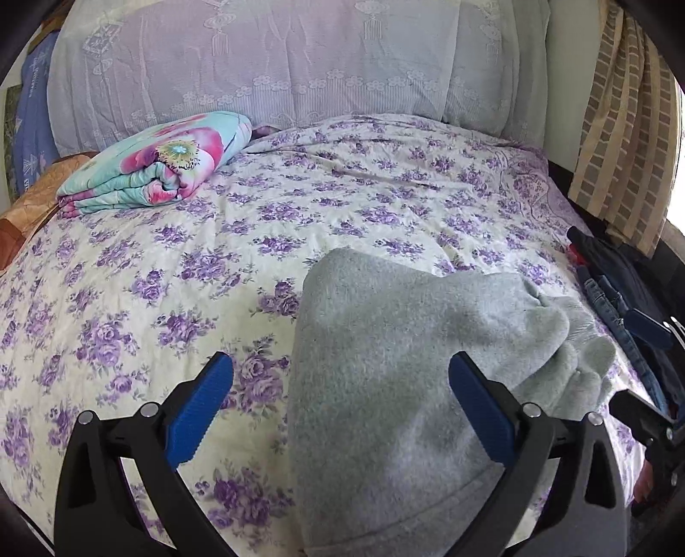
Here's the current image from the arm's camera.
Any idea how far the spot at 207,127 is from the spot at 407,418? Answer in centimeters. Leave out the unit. 66
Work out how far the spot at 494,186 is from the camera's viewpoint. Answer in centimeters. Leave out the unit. 61
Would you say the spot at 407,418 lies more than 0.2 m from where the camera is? Nope
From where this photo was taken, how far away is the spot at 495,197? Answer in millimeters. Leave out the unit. 580
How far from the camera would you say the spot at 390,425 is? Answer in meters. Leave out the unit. 0.12
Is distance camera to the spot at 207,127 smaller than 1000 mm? Yep
